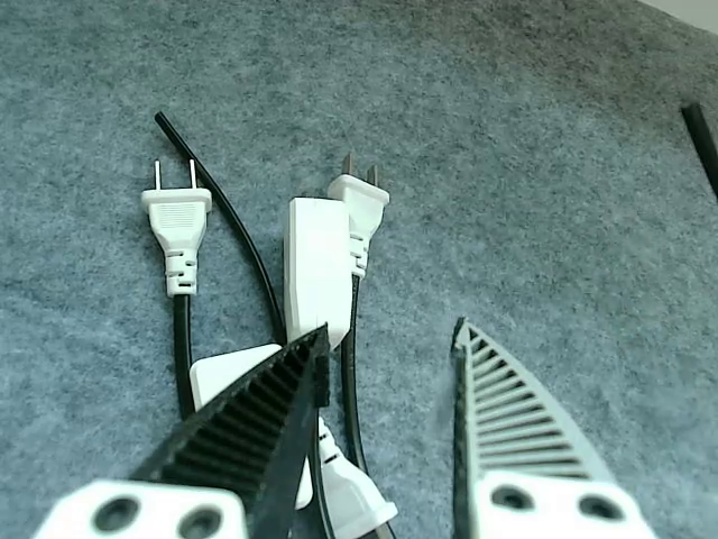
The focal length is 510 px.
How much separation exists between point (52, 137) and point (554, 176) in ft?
0.721

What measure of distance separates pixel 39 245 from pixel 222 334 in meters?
0.071

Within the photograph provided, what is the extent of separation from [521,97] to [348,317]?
169 millimetres

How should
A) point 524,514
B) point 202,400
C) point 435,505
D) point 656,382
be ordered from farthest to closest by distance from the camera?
point 656,382 → point 435,505 → point 202,400 → point 524,514

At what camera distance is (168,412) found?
0.168 m

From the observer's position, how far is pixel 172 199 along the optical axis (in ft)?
0.599

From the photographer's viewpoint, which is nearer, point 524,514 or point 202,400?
point 524,514

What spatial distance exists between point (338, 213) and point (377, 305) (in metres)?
0.042

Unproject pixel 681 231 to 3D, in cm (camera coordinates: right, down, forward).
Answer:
(16.1, -2.0, 25.4)

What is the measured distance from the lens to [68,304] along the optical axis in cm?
17.3

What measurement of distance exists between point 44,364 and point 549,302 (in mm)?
193

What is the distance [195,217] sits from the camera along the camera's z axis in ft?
0.603

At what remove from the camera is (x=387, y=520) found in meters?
0.165

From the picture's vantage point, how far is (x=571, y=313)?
0.220 meters

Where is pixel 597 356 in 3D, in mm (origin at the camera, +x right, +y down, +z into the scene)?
(100, 36, 214)

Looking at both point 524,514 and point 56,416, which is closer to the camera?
point 524,514

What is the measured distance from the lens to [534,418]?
0.314 ft

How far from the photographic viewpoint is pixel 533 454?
87 mm

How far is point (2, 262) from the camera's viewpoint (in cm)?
17.3

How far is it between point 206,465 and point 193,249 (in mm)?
110

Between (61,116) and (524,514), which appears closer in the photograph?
(524,514)

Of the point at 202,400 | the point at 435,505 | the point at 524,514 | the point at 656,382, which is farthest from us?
the point at 656,382

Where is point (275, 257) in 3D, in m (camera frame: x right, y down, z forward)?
(-0.033, -0.006, 0.197)
